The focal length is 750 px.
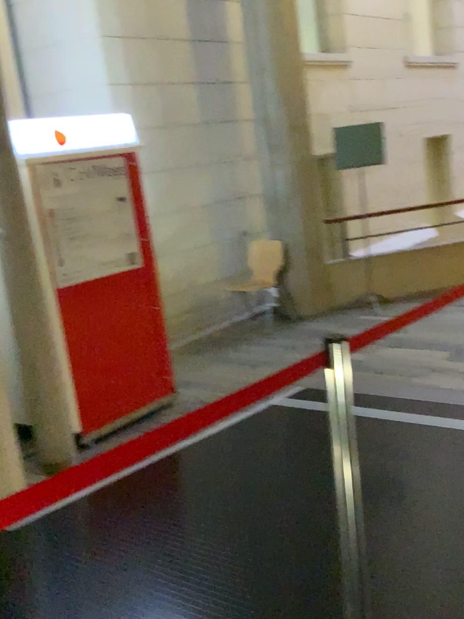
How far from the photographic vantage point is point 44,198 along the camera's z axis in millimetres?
4547

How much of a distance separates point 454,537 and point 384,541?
10.9 inches

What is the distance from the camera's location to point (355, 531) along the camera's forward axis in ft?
8.08

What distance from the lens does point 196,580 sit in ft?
9.30

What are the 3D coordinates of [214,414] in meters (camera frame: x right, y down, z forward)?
(-0.04, 0.24, 1.71)

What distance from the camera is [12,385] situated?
4443mm

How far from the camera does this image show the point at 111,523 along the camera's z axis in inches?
134

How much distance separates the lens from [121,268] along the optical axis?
4.94m

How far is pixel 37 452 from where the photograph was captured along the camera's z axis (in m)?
4.53

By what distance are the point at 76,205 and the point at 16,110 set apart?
808 millimetres

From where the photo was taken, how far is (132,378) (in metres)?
4.96

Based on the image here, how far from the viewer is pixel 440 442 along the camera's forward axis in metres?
4.02

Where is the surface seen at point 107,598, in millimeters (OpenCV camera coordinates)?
(-451, 1052, 2775)

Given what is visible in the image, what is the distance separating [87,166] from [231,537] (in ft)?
8.65

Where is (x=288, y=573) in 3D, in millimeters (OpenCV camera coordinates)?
(212, 989, 2825)
